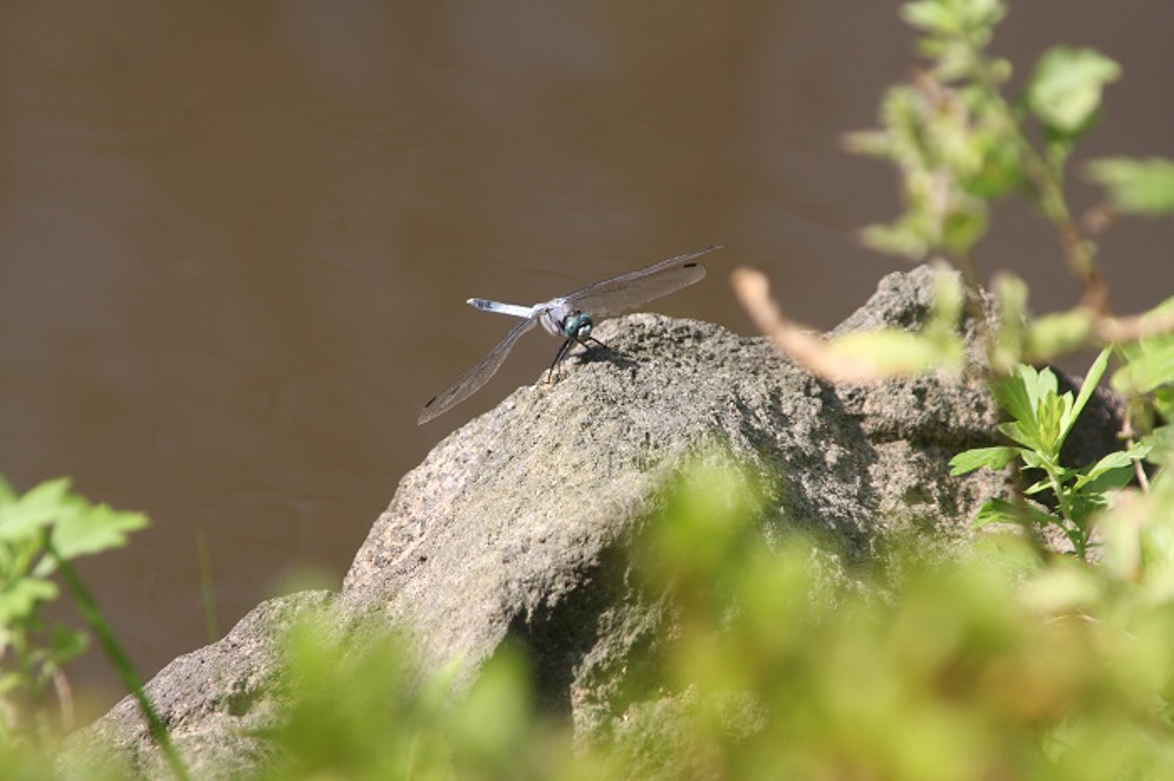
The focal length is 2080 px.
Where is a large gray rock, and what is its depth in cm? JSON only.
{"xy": [582, 517], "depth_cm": 53.9}
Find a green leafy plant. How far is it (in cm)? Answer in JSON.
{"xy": [1044, 455], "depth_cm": 54.1}
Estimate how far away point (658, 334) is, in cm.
65.6
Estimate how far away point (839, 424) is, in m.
0.63
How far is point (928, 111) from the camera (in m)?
0.38
